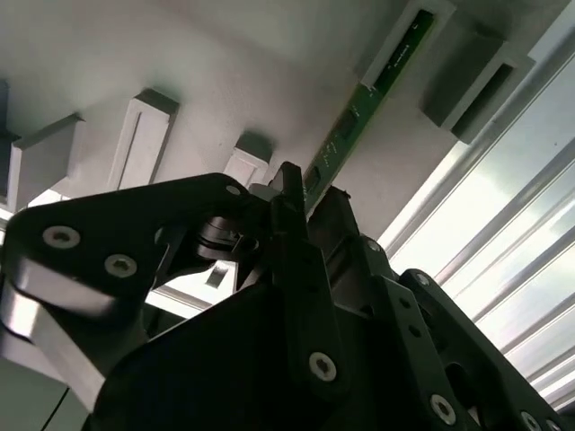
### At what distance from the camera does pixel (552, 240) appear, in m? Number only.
0.196

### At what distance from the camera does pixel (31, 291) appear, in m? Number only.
0.066

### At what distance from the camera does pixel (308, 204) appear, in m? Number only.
0.154

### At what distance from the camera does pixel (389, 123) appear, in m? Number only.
0.160

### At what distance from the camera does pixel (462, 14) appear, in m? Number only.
0.137

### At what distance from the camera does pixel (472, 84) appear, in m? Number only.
0.129

